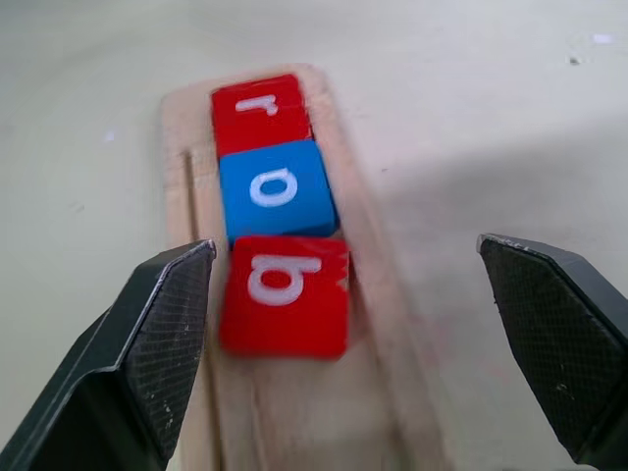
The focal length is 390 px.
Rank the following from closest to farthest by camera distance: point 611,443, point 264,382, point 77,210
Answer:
point 611,443 → point 264,382 → point 77,210

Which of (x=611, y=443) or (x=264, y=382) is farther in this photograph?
(x=264, y=382)

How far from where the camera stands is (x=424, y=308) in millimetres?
100

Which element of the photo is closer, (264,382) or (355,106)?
(264,382)

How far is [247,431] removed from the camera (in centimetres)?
9.0

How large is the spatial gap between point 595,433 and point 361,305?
0.054 m

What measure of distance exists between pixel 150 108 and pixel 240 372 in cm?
10.4

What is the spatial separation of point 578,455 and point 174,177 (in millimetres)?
123

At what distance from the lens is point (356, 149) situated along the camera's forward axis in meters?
0.127

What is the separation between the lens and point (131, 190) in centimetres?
12.7

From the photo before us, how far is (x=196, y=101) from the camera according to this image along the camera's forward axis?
14.1cm

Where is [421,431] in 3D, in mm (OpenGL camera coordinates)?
(25, -44, -86)

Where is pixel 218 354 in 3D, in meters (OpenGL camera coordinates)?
(-0.023, -0.031, -0.099)

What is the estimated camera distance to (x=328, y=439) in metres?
0.088

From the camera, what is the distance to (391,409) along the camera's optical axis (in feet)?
0.292

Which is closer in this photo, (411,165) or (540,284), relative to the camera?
(540,284)

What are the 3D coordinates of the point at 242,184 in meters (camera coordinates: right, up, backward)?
(-0.021, 0.016, -0.120)

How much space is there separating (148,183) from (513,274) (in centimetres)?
11.0

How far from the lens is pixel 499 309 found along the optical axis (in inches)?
3.59

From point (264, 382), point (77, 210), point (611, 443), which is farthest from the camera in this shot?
point (77, 210)

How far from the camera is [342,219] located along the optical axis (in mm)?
115

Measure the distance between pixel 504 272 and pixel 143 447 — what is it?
0.266 ft

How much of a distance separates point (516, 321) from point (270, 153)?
0.084 meters
